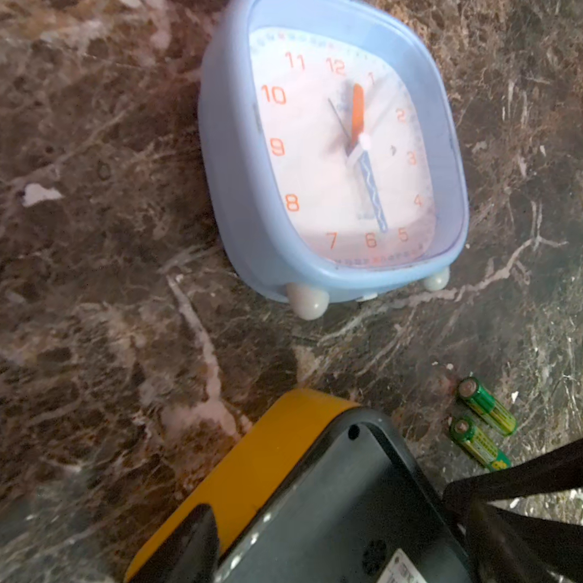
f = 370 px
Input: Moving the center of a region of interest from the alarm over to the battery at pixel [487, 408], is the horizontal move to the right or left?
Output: right
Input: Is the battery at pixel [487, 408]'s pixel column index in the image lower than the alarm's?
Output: no
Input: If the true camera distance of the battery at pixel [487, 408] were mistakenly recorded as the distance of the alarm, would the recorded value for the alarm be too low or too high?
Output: too high
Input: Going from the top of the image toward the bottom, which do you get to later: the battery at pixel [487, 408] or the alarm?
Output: the battery
